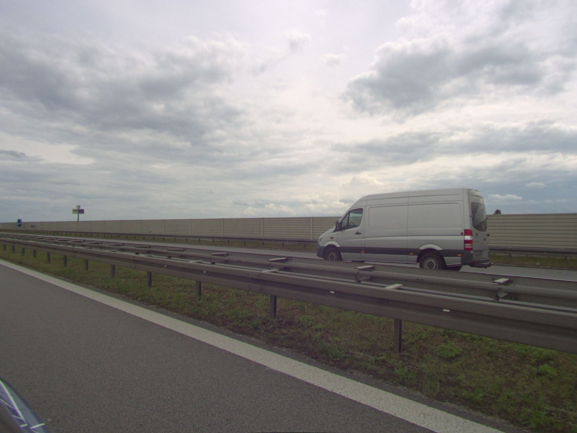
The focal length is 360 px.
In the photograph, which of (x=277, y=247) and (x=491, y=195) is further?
(x=277, y=247)

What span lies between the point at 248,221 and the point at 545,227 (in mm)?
23092

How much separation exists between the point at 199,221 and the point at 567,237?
29806mm

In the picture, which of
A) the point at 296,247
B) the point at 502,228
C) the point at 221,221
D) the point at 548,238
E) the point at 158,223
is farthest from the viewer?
the point at 158,223

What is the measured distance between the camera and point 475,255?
986 cm

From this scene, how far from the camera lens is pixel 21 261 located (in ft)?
44.0

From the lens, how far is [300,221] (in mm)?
26137

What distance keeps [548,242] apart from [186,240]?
29570 mm

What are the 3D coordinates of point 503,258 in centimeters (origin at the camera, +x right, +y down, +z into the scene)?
(565, 108, 937)

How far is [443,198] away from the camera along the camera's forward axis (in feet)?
34.9

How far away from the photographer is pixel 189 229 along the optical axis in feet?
116

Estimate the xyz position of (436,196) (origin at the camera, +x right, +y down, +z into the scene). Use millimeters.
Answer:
(4441, -593, 10784)

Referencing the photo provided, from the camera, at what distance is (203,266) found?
40.1 feet

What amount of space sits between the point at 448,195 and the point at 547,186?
94.5 inches

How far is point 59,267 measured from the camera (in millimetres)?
11772

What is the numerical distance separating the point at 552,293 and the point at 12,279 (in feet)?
37.6

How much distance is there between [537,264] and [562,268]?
517mm

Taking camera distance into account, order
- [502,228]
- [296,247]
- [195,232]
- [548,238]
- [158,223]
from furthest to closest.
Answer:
[158,223] > [195,232] > [296,247] > [502,228] > [548,238]

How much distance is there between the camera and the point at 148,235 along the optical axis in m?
37.0

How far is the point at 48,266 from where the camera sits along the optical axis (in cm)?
1219

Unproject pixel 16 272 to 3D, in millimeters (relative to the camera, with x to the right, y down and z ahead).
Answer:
(-8147, 1631, 10867)

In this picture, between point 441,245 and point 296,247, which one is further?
point 296,247

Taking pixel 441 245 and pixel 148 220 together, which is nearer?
pixel 441 245
